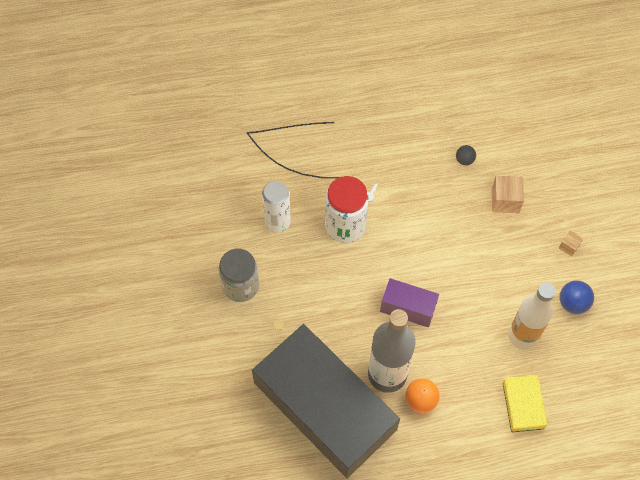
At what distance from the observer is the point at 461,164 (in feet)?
7.26

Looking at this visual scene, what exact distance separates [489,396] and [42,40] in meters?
1.25

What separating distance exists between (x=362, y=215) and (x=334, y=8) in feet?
1.94

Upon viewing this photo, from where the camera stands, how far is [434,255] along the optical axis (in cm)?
213.7

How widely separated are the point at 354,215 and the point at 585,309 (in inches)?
19.03

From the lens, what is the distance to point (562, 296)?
205.1 centimetres

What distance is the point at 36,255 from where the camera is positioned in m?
2.13

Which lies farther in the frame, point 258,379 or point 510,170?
point 510,170

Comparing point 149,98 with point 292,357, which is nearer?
point 292,357

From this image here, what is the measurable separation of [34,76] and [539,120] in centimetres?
110.7

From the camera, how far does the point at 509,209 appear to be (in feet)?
7.10

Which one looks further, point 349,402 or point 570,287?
point 570,287

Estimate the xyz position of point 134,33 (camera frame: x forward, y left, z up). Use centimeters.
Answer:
(236.6, 41.7, 46.4)

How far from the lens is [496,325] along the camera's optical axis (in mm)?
2074

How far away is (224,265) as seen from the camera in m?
2.01

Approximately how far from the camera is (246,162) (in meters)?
2.23

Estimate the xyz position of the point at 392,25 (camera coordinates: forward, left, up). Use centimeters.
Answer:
(237.9, -16.4, 48.4)
